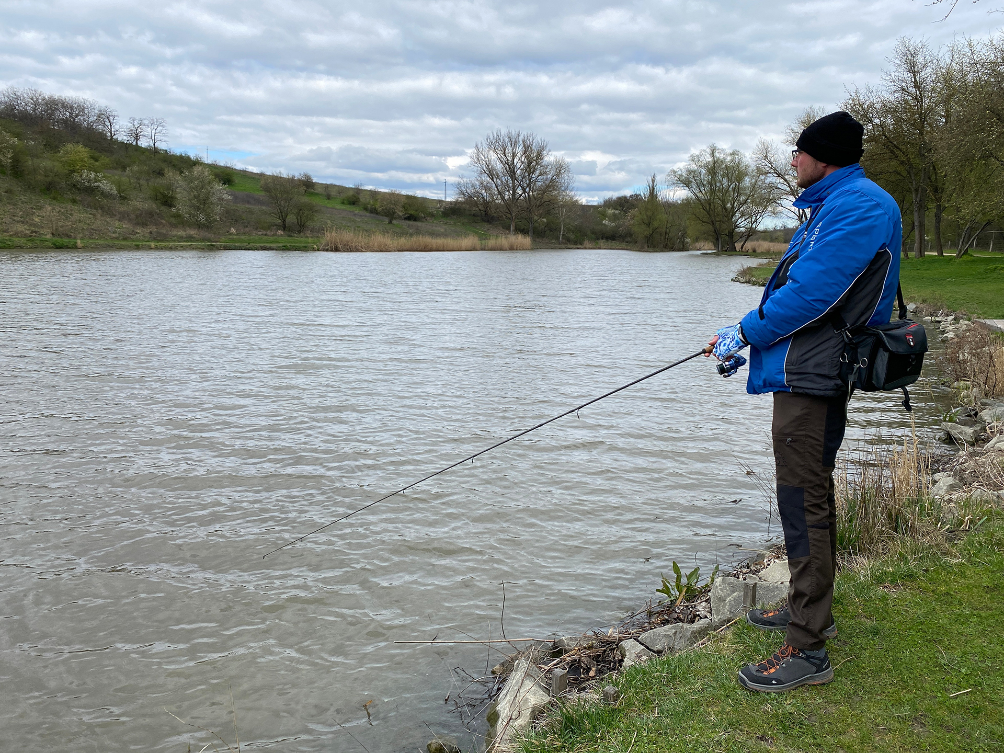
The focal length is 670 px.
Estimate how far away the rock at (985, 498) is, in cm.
525.8
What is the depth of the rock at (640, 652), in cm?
385.4
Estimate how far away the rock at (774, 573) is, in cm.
459.8
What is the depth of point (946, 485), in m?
5.86
